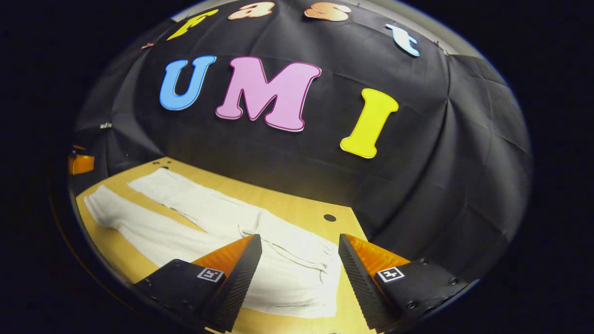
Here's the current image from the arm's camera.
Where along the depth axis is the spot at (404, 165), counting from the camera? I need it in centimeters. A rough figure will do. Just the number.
57
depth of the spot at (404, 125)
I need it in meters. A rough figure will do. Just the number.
0.51
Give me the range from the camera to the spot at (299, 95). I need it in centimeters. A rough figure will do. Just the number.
48
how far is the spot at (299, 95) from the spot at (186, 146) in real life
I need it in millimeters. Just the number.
563
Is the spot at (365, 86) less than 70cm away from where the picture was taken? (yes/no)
yes
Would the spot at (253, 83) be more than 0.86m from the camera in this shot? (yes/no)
no
